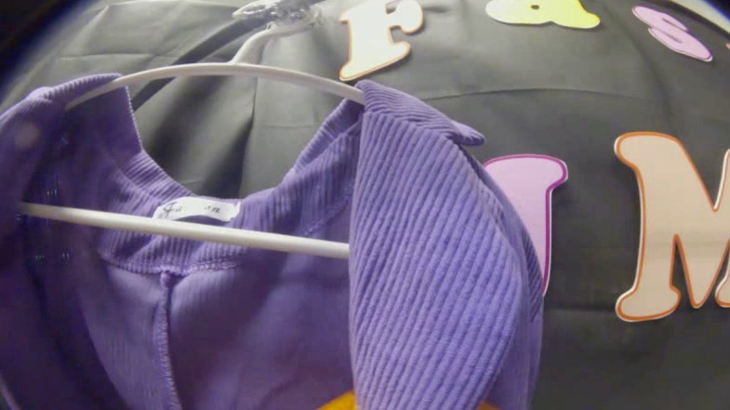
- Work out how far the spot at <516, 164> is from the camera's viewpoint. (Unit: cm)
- approximately 40.0 cm
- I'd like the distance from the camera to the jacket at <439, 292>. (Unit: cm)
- approximately 9.6 cm
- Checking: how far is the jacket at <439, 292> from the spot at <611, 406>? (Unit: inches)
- approximately 20.1 in
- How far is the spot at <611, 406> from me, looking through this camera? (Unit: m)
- approximately 0.241 m
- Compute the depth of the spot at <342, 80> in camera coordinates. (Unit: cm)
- approximately 62.7 cm
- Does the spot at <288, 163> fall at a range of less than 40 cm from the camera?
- no
